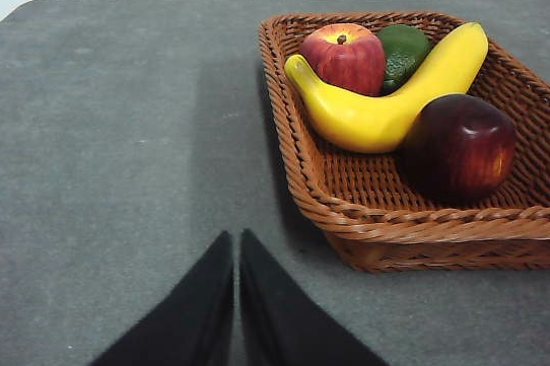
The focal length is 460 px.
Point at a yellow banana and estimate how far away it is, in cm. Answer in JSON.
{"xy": [390, 97], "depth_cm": 32.7}
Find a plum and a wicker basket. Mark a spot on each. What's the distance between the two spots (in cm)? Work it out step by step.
Plum: at (462, 144), depth ≈ 26.6 cm
Wicker basket: at (366, 212), depth ≈ 21.0 cm
Difference across the image ≈ 7.6 cm
Depth difference = 26.6 − 21.0 = 5.6 cm
Straight-line distance = √(difference across the image² + depth difference²) = √(7.6² + 5.6²) = 9.4 cm
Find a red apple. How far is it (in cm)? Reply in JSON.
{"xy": [343, 57], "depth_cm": 33.7}
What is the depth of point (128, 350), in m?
0.072
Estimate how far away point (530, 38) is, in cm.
56.0
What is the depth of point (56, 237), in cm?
27.8
